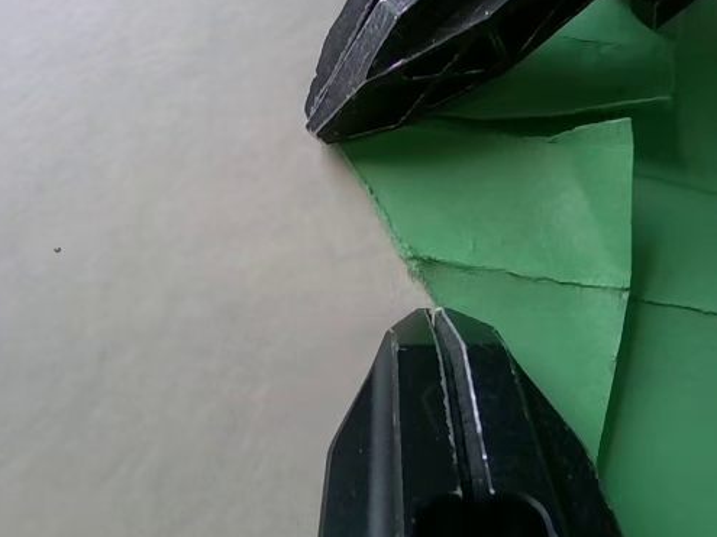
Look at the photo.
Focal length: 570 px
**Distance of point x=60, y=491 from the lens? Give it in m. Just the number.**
0.095

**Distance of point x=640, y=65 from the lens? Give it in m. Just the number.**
0.126

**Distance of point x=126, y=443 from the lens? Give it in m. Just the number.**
0.098

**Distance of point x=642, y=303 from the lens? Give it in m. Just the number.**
0.103

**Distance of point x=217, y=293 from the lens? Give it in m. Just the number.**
0.110

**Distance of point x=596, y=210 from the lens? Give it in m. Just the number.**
0.107

